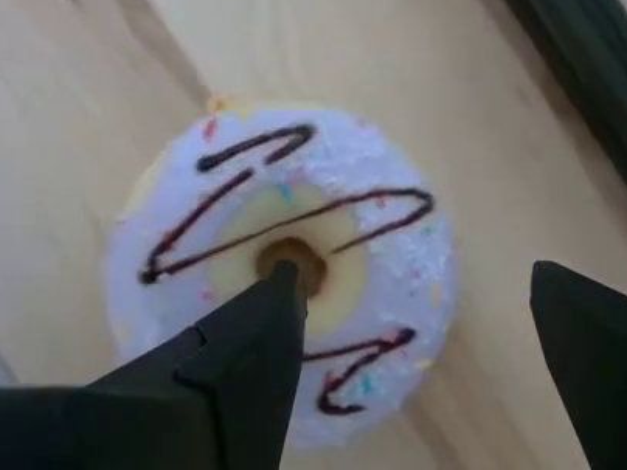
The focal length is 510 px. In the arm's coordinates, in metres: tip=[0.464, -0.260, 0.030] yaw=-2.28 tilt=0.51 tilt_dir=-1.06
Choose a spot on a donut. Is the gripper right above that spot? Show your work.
Donut: pixel (283, 182)
Where the gripper would land: (404, 276)
Error right in the image ≈ -0.030 m
Error up in the image ≈ 0.022 m
Image right, in the arm's axes = (cos(yaw), sin(yaw)) = (cos(-2.28), sin(-2.28)) = (-0.651, -0.759)
Image up, in the arm's axes = (-sin(yaw), cos(yaw)) = (0.759, -0.651)
Move = error right × image right + error up × image up = -0.030 × (-0.651, -0.759) + 0.022 × (0.759, -0.651) = (0.036, 0.008) m
Target = tip + move = (0.464, -0.260) + (0.036, 0.008) = (0.500, -0.252) m
Length of the move = √(0.036² + 0.008²) = 0.037 m
Lined up (within 0.02 m)? 0.037 ≥ 0.02, so no
